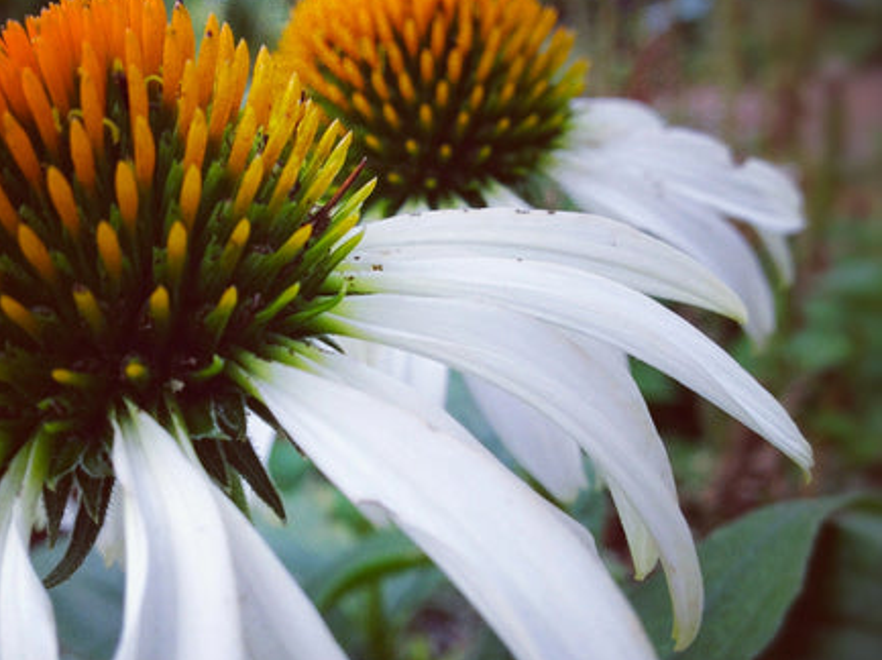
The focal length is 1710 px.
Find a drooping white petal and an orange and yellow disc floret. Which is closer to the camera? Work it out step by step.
Drooping white petal: at (518, 595), depth ~ 9.9 cm
Orange and yellow disc floret: at (436, 72), depth ~ 17.8 cm
Comparison: 9.9 < 17.8
Answer: drooping white petal
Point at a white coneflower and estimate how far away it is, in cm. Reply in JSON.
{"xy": [520, 137], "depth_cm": 17.6}
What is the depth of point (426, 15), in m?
0.179
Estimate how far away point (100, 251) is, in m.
0.121
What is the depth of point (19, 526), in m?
0.114
